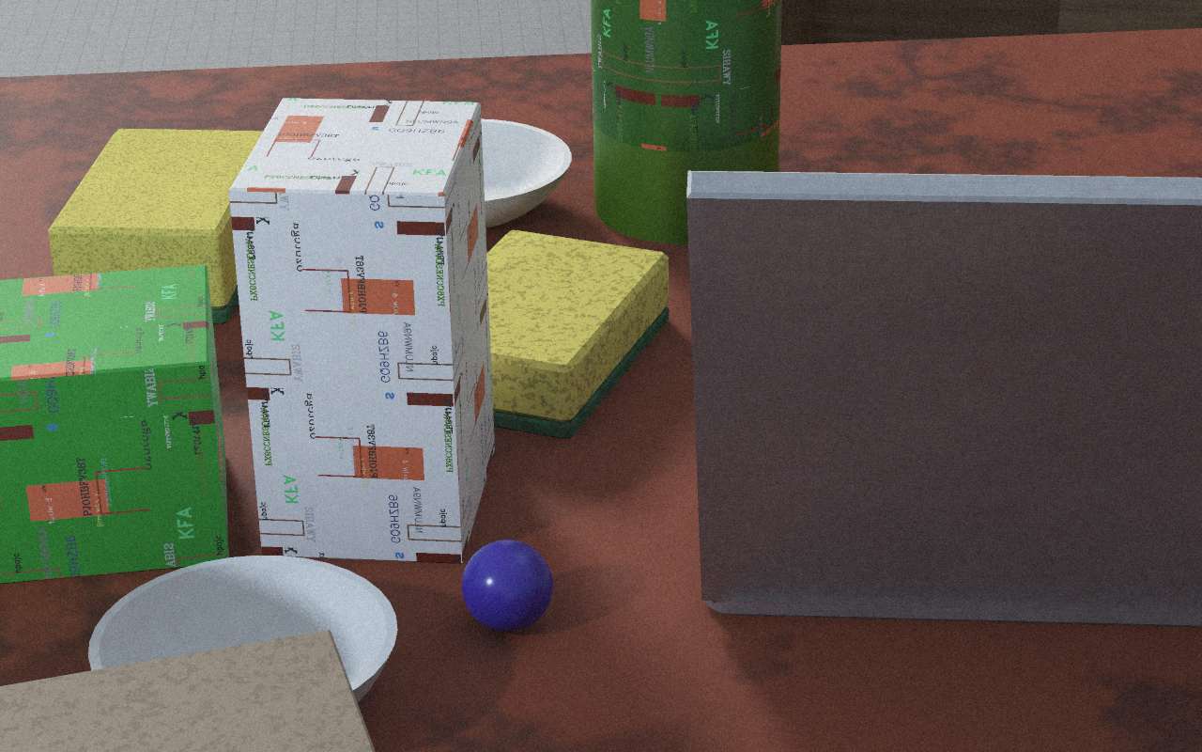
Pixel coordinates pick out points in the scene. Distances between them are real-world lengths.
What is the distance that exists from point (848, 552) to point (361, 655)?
14.5 centimetres

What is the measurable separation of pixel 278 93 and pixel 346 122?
1.271 ft

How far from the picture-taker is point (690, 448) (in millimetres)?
869

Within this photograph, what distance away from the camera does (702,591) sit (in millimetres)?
766

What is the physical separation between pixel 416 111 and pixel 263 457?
11.9cm

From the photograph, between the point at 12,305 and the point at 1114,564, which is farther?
the point at 12,305

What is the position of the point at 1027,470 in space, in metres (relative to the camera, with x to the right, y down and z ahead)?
(0.117, 0.026, 0.694)

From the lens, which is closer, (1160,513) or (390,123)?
(1160,513)

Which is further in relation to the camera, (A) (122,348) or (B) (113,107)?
(B) (113,107)

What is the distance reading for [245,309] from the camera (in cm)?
76.9

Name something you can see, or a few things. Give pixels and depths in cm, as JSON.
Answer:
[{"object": "box", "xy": [366, 327], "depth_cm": 76.8}, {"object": "sponge", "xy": [157, 208], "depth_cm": 96.2}]

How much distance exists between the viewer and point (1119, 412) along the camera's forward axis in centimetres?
66.6

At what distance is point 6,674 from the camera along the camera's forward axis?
29.67 inches

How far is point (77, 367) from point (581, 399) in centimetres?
18.6

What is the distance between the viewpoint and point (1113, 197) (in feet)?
1.93

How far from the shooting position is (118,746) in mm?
606

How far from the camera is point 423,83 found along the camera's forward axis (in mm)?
1183

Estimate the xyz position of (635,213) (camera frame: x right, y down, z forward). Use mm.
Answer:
(14, -65, 1019)
